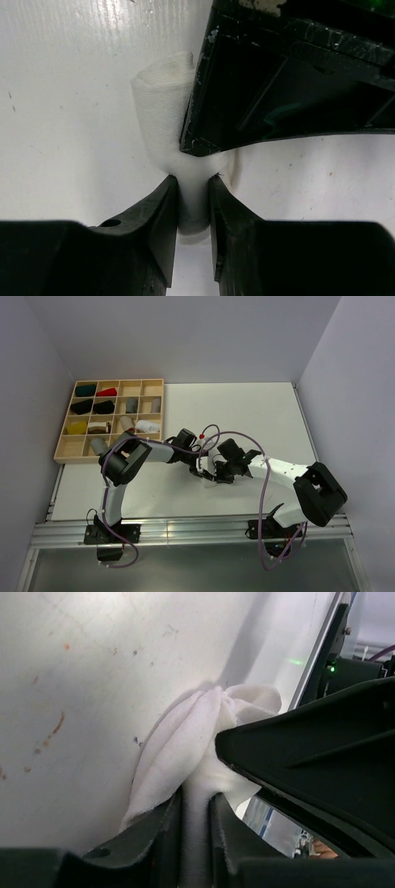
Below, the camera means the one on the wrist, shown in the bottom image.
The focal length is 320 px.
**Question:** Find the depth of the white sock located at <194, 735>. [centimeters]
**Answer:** Depth: 13.2 cm.

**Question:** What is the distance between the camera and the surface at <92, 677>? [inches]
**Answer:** It's about 3.8 in away.

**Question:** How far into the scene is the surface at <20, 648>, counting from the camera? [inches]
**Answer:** Estimated at 3.0 in.

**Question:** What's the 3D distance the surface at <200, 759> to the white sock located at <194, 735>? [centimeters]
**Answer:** Best guess: 1.1 cm.

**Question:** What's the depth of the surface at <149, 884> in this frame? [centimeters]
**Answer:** Somewhere near 6.4 cm.

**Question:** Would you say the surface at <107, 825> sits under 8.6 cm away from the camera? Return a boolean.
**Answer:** false

